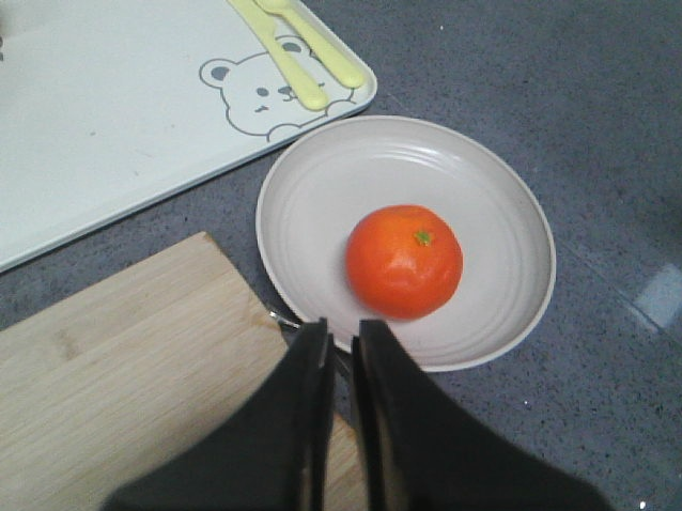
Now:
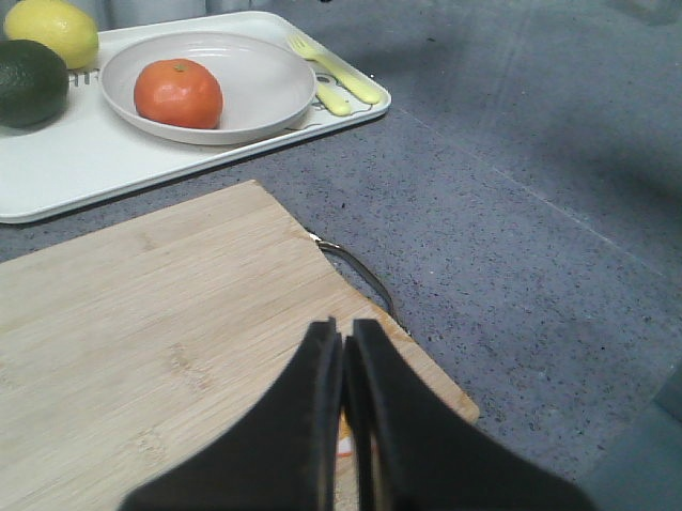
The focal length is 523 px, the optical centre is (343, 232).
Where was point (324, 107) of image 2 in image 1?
[293, 95]
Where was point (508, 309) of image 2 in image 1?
[505, 407]
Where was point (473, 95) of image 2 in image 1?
[476, 67]
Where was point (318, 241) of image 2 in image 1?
[281, 323]
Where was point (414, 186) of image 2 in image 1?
hidden
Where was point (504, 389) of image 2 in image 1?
out of view
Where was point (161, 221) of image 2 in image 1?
[86, 309]
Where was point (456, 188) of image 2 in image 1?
hidden
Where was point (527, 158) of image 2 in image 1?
[536, 169]
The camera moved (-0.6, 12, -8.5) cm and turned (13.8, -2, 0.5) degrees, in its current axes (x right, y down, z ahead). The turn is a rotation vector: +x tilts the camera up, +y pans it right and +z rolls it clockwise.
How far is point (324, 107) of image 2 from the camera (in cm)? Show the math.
Same point in image 1: (293, 95)
Lens distortion: small
Corrected for the turn = (293, 95) rotated by (-13.8, 2, -0.5) degrees = (312, 225)
Shift in y = 225 - 107 = 118 px
Pixels from centre = 225 - 232 = -7 px
Depth = (focal length × move down - pixels from centre × move ahead) / shift = (523 × 12 - (-7) × (-8.5)) / 118 = (6276 - 59.5) / 118 = 6216.5 / 118 = 52.7 cm
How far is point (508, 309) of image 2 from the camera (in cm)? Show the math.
Same point in image 1: (505, 407)
Lens distortion: small
Corrected for the turn = (505, 407) rotated by (-13.8, 2, -0.5) degrees = (549, 564)
Shift in y = 564 - 309 = 255 px
Pixels from centre = 564 - 232 = 332 px
Depth = (focal length × move down - pixels from centre × move ahead) / shift = (523 × 12 - 332 × (-8.5)) / 255 = (6276 - (-2822)) / 255 = 9098 / 255 = 35.7 cm
